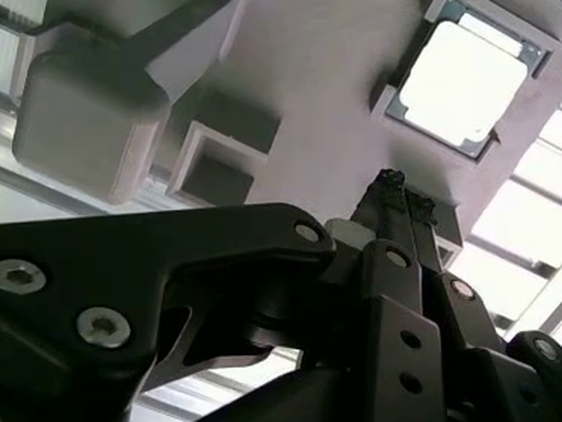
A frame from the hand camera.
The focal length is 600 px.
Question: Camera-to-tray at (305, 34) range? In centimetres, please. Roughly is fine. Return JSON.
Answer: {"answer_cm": 26}

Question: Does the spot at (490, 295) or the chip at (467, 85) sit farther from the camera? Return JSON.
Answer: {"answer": "spot at (490, 295)"}

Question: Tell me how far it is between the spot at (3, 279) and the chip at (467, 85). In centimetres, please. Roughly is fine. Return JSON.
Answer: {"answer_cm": 21}

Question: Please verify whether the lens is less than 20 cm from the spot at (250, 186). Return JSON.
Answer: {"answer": false}

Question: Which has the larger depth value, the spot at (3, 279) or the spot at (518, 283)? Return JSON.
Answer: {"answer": "spot at (518, 283)"}

